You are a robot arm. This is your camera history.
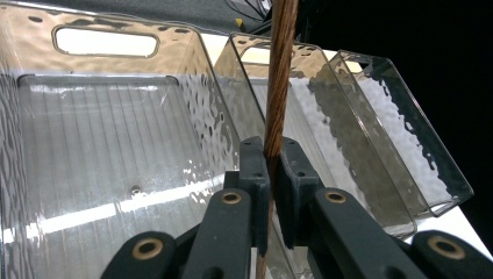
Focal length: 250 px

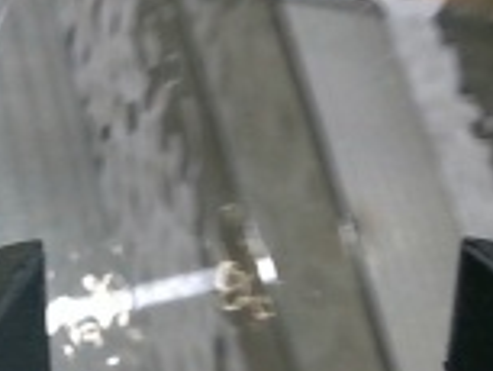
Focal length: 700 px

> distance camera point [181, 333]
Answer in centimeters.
20.6
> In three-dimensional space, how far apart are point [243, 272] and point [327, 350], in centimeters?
4.2
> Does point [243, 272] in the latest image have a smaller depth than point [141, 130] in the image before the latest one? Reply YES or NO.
YES
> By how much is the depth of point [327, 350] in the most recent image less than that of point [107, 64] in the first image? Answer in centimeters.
5.2
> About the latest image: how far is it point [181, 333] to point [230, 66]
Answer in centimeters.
9.3
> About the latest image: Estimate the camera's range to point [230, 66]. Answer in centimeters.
24.2
